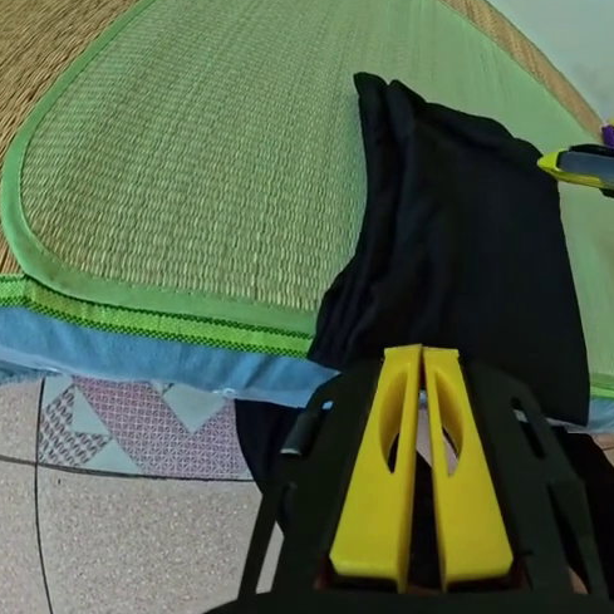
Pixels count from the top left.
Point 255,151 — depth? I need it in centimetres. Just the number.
30.5
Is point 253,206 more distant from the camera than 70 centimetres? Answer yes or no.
No
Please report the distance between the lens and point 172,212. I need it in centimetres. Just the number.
25.7
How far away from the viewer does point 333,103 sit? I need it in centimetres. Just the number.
37.1
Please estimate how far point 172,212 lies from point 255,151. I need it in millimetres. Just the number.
96
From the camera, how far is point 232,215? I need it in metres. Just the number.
0.273
